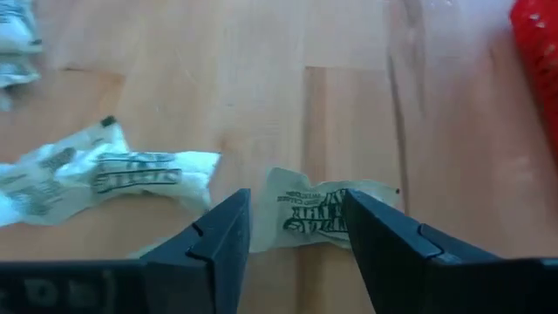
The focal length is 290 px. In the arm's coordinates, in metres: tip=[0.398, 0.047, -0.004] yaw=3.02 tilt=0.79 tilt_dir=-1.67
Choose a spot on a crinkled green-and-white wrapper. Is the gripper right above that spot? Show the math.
Crinkled green-and-white wrapper: pixel (297, 213)
Going straight down, the gripper lands at: (304, 205)
Offset right in the picture ≈ -0.003 m
Offset up in the picture ≈ -0.002 m
Picture right, in the arm's axes = (cos(yaw), sin(yaw)) = (cos(3.02), sin(3.02)) = (-0.993, 0.121)
Picture up, in the arm's axes = (-sin(yaw), cos(yaw)) = (-0.121, -0.993)
Move = offset right × picture right + offset up × picture up = -0.003 × (-0.993, 0.121) + (-0.002) × (-0.121, -0.993) = (0.003, 0.002) m
Goal = tip + move = (0.398, 0.047) + (0.003, 0.002) = (0.401, 0.049) m
Length of the move = √(0.003² + 0.002²) = 0.004 m
Lined up (within 0.02 m)? 0.004 < 0.02, so yes
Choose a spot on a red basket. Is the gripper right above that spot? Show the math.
Red basket: pixel (541, 64)
Going straight down, the gripper lands at: (304, 205)
Offset right in the picture ≈ 0.114 m
Offset up in the picture ≈ 0.066 m
Picture right, in the arm's axes = (cos(yaw), sin(yaw)) = (cos(3.02), sin(3.02)) = (-0.993, 0.121)
Picture up, in the arm's axes = (-sin(yaw), cos(yaw)) = (-0.121, -0.993)
Move = offset right × picture right + offset up × picture up = 0.114 × (-0.993, 0.121) + 0.066 × (-0.121, -0.993) = (-0.121, -0.052) m
Goal = tip + move = (0.398, 0.047) + (-0.121, -0.052) = (0.277, -0.005) m
Length of the move = √((-0.121)² + (-0.052)²) = 0.132 m
Lined up (within 0.02 m)? 0.132 ≥ 0.02, so no
